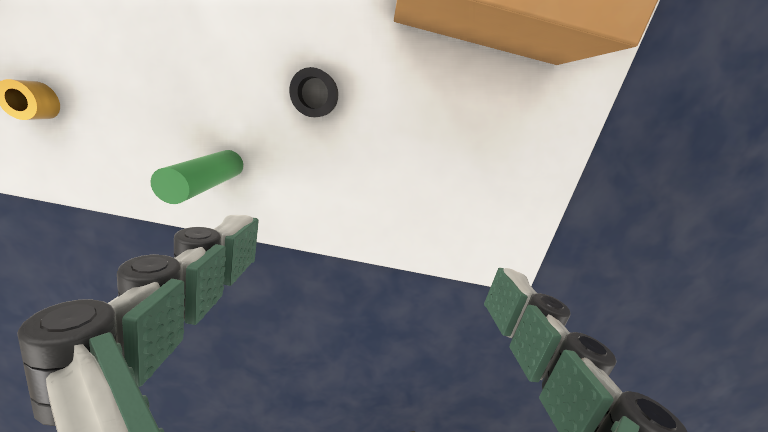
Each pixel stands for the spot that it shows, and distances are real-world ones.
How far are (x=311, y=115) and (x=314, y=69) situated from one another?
37 mm

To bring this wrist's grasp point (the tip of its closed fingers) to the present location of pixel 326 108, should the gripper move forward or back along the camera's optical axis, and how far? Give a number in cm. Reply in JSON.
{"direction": "forward", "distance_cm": 11.6}

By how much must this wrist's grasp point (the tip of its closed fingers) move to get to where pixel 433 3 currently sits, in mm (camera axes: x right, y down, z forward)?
(35, -159, 46)

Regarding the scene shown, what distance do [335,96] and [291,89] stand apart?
0.123ft

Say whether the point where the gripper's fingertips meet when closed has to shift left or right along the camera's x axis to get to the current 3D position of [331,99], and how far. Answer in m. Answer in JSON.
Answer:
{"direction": "left", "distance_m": 0.042}

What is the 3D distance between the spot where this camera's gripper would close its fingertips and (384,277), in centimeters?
20.1

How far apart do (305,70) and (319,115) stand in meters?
0.037

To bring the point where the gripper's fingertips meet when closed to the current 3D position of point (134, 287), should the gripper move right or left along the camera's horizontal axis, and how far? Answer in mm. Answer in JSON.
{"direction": "left", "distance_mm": 65}

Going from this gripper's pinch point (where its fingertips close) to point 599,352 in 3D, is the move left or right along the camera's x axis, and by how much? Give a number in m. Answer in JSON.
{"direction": "right", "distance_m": 0.073}

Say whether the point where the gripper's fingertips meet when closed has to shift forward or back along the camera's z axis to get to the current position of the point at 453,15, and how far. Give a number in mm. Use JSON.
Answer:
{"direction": "forward", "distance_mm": 59}

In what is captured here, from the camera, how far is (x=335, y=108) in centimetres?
27.9

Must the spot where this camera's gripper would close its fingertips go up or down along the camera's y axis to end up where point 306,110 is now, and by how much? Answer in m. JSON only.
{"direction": "up", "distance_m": 0.115}

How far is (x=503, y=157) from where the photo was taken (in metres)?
0.297

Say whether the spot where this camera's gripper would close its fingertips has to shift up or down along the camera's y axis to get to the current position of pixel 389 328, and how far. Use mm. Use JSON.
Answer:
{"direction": "down", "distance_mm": 114}

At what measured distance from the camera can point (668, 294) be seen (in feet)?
1.173

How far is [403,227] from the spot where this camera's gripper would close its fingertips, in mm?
174

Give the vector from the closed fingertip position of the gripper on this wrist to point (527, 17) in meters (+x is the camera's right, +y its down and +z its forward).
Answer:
(0.088, -0.141, 0.033)

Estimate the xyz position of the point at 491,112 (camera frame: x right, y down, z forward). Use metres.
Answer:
(0.100, -0.096, 0.282)

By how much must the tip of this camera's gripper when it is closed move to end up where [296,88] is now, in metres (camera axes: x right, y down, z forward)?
(-0.072, -0.132, 0.110)

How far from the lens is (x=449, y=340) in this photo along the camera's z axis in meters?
0.376
